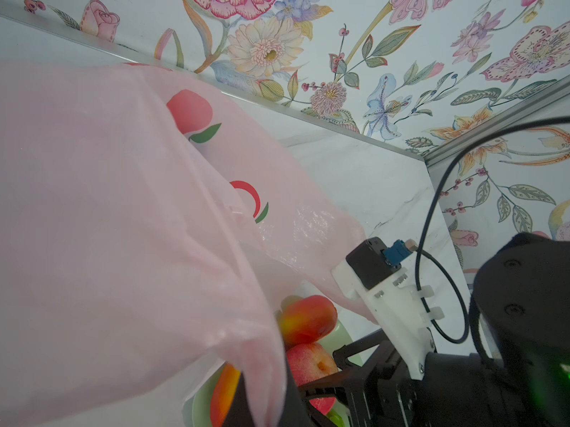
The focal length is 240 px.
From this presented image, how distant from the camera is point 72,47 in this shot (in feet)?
1.061

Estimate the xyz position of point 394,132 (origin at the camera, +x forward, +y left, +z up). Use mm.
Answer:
(730, -317, 224)

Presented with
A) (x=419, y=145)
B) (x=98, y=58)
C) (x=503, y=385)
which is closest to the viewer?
(x=503, y=385)

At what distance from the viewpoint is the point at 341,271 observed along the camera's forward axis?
20.6 cm

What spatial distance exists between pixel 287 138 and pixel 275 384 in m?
0.467

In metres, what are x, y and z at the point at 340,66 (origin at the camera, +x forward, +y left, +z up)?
(0.505, -0.114, 0.288)

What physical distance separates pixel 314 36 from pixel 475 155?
615 mm

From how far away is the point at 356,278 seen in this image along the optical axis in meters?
0.197

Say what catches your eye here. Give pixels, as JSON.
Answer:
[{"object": "pink plastic bag", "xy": [76, 221]}]

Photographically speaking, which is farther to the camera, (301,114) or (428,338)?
(301,114)

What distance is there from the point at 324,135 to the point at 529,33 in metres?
0.416

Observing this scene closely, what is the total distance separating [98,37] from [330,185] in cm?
48.6

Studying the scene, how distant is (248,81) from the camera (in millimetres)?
490

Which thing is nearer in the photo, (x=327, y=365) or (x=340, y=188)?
(x=327, y=365)

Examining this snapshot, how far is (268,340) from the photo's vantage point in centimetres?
8.6

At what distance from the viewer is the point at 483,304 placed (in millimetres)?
127

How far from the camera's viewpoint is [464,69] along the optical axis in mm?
557

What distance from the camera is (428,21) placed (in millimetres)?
450
